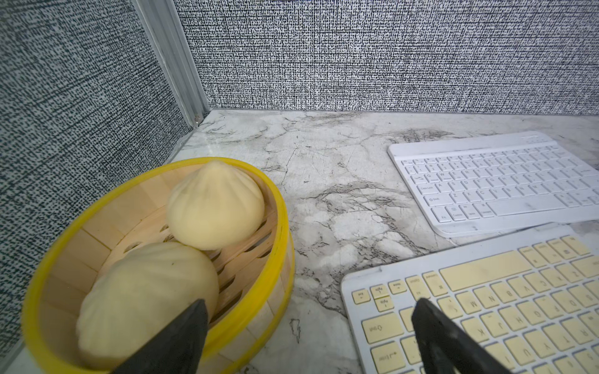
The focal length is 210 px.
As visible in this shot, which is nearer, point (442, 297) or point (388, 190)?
point (442, 297)

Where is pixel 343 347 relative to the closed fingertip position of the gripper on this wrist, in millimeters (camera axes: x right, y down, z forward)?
(27, 56, 57)

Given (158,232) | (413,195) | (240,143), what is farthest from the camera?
(240,143)

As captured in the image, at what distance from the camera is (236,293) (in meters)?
0.16

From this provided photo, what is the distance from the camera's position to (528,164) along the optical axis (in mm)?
281

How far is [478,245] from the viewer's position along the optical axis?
20.3 cm

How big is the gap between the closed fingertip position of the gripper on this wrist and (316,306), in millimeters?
84

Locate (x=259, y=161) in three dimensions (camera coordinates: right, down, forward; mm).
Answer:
(-66, -38, 296)

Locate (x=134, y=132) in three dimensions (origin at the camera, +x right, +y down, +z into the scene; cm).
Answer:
(-26.6, -8.4, 32.3)

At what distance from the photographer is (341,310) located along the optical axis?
0.554 feet

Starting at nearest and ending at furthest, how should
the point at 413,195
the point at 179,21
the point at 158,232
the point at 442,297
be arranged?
1. the point at 442,297
2. the point at 158,232
3. the point at 413,195
4. the point at 179,21

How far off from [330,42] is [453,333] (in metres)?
0.42

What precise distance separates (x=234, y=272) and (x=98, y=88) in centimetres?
30.8

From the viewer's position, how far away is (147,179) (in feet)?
0.68

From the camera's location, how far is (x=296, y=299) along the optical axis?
17.4 cm

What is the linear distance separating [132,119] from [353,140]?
34.4cm

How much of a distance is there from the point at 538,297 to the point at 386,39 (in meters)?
0.38

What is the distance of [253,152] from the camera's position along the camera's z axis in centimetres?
31.3

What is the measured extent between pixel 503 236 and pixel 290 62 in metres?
0.40

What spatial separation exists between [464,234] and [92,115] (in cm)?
46.0

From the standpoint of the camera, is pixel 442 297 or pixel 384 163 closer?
pixel 442 297

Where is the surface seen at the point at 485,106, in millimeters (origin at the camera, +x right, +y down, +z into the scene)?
(356, -158, 416)

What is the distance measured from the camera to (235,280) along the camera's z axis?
167 mm

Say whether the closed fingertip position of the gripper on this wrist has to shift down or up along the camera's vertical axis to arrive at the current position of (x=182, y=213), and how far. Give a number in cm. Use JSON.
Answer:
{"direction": "up", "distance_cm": 3.4}

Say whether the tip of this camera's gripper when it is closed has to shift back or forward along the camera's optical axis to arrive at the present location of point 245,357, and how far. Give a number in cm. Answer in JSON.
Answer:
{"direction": "forward", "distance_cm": 4.5}

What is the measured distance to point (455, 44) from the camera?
361mm

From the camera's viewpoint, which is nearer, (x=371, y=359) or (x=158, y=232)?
(x=371, y=359)
